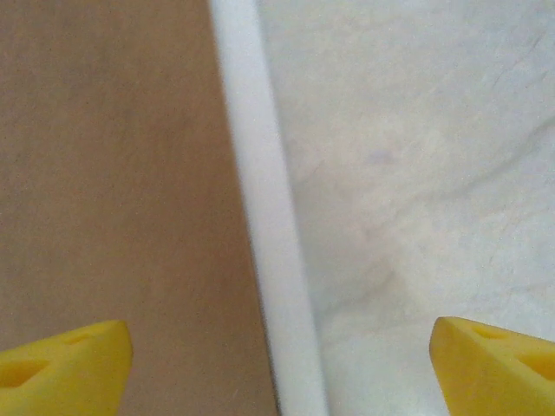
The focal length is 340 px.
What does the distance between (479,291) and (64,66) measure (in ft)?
0.691

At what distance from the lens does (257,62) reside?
6.17 inches

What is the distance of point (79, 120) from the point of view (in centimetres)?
15.2

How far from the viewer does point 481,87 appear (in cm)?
14.5

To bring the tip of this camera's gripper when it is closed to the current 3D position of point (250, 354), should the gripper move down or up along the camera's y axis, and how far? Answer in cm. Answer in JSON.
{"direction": "down", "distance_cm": 3.3}

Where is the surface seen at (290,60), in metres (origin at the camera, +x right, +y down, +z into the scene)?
(0.008, -0.068, 0.155)

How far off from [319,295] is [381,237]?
0.129 ft

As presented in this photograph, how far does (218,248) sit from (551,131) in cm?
15.2

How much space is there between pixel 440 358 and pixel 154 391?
0.423ft

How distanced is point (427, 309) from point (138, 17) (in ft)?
0.598

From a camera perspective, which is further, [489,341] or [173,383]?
[173,383]

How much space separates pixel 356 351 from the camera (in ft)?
0.515

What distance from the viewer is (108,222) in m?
0.154

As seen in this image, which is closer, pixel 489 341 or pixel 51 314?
pixel 489 341

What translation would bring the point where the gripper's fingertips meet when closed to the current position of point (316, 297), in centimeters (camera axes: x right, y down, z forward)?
(1.8, 0.6, 6.5)

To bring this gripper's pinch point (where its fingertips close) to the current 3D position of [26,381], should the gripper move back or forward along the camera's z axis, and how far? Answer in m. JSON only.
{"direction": "back", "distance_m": 0.025}

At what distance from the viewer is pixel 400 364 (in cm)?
15.5

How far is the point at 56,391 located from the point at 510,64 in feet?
0.621

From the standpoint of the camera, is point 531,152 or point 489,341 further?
point 531,152

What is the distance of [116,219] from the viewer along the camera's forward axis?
154 millimetres

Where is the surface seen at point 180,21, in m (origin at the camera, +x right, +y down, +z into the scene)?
(-0.041, -0.082, 0.148)

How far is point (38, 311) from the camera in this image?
158 mm

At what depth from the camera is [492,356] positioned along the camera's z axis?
0.226ft

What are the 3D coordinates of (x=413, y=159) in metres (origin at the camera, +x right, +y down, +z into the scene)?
(0.062, -0.022, 0.150)

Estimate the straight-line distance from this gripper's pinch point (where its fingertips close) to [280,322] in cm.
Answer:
7.0
